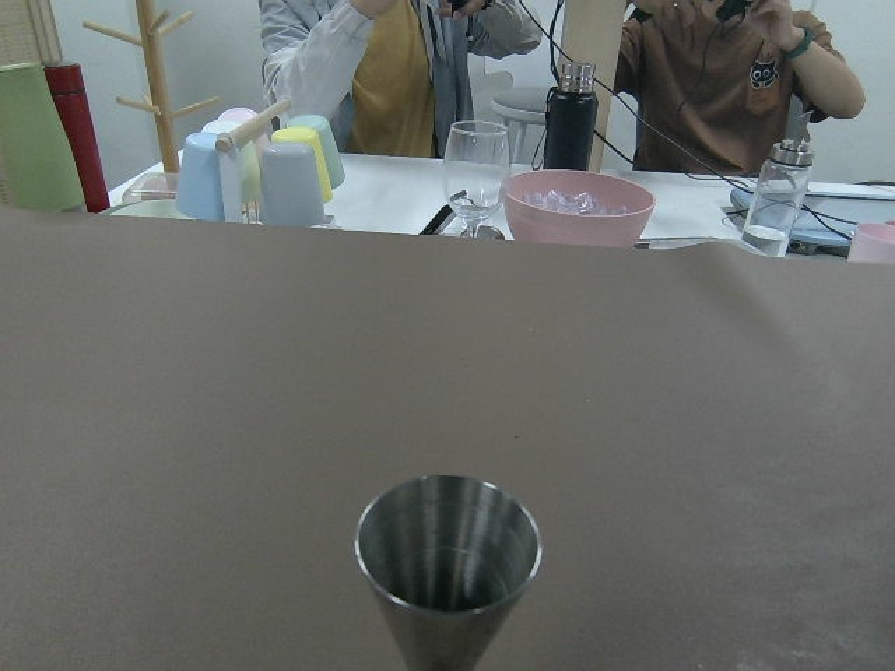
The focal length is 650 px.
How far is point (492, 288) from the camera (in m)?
0.561
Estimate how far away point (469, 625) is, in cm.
15.0
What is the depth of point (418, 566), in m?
0.191
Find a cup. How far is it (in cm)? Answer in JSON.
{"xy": [445, 544], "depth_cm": 19.1}
